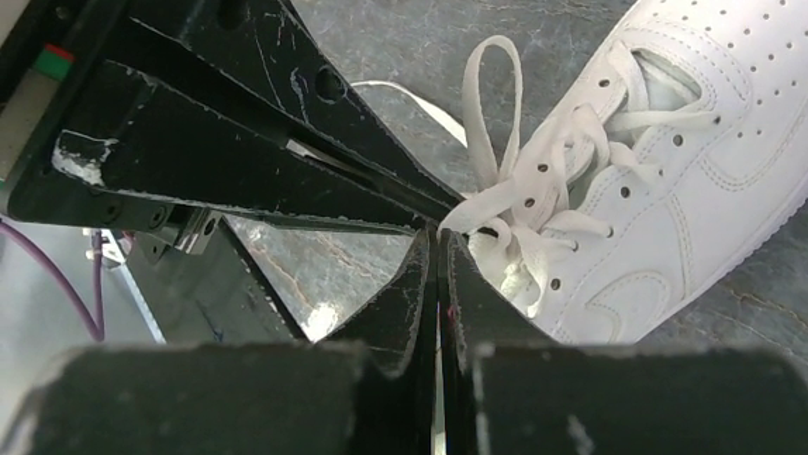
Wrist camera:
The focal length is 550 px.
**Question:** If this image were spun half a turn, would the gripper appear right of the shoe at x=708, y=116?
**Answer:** Yes.

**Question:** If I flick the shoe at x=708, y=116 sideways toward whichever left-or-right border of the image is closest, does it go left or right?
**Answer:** Right.

